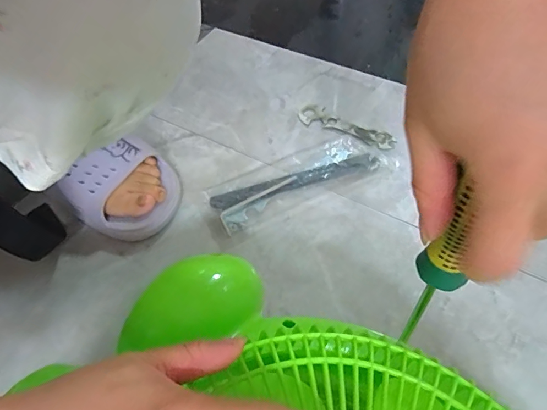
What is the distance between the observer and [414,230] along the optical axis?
425 millimetres

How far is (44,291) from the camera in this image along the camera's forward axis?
419 millimetres

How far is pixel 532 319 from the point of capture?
36.7cm

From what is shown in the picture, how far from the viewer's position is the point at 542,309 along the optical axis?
0.37 meters

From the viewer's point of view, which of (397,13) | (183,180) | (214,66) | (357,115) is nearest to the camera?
(183,180)

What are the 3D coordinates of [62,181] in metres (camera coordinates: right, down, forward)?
(-0.224, -0.025, 0.432)

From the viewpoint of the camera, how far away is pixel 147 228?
436 millimetres

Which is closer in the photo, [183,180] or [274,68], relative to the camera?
[183,180]

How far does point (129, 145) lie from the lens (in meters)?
0.46

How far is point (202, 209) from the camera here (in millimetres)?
462

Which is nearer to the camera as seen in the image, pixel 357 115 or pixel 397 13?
pixel 357 115

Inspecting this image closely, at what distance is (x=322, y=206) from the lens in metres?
0.45

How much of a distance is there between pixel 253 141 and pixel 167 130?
4.68 inches

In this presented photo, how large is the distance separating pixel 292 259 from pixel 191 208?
0.13 metres

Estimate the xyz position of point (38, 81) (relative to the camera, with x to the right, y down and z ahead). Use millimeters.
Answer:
(-100, -53, 174)

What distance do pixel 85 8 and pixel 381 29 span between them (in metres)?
0.56

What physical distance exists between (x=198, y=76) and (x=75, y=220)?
0.27 metres

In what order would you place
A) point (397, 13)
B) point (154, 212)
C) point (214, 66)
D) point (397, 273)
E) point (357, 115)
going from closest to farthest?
point (397, 273) → point (154, 212) → point (357, 115) → point (214, 66) → point (397, 13)

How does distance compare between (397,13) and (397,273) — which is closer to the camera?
(397,273)

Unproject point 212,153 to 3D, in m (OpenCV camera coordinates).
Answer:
(-0.076, -0.065, 0.507)

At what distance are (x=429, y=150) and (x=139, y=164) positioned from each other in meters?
0.37

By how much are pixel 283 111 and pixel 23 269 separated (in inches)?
14.06

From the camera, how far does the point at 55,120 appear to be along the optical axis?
19.1 centimetres
